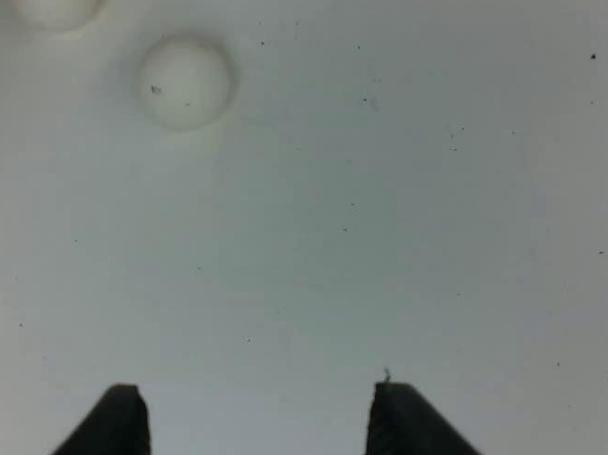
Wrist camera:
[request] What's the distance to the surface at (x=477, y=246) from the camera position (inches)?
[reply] Depth: 14.3 in.
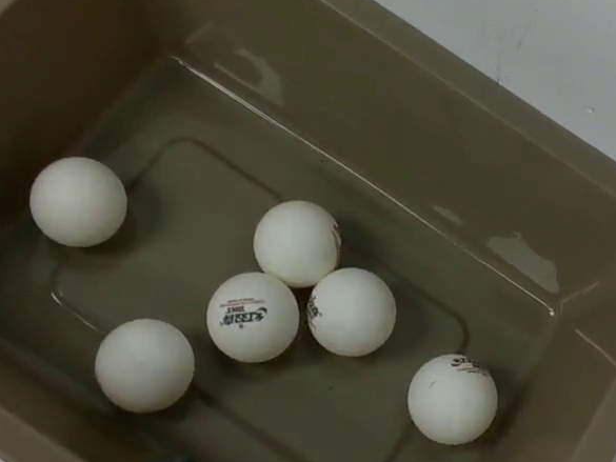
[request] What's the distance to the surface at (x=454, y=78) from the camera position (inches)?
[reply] Depth: 14.4 in.
